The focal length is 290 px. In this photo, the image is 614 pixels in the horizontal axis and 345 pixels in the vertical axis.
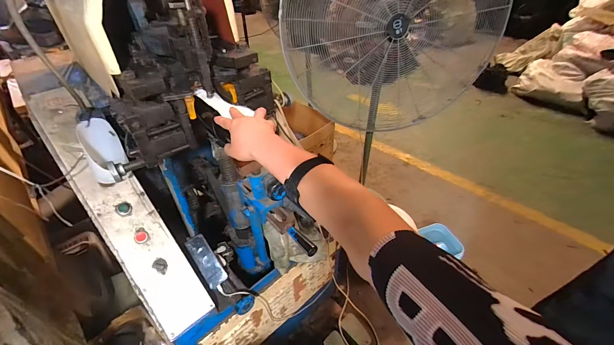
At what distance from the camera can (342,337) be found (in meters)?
1.21

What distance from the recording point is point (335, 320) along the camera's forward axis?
1.31 meters

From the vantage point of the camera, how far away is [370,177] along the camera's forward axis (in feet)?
7.00

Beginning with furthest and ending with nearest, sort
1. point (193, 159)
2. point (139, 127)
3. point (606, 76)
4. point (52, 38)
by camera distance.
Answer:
point (606, 76), point (52, 38), point (193, 159), point (139, 127)

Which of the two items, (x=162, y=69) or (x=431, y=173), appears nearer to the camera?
(x=162, y=69)

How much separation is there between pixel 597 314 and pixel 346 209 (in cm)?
62.6

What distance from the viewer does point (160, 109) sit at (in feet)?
2.00

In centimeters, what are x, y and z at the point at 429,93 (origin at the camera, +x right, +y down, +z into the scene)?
(46.5, -30.0, 108.3)

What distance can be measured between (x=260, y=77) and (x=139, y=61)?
27.8 cm

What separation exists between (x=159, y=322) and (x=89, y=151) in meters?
0.46

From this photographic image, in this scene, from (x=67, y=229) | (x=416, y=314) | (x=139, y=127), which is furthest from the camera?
(x=67, y=229)

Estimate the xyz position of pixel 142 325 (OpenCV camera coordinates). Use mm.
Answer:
(-566, 526, 982)

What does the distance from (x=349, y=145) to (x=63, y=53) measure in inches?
72.23

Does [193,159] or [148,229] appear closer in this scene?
[148,229]

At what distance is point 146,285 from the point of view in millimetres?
734

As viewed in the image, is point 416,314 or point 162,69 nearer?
point 416,314

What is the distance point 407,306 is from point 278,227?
43.4cm

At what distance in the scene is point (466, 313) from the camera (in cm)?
22.3

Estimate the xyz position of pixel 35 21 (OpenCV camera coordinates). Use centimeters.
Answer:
(-115.0, -64.0, 120.9)

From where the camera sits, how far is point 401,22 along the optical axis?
2.927 feet

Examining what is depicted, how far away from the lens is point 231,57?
68.0 centimetres

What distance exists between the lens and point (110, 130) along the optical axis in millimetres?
726

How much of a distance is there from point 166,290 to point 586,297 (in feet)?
3.12
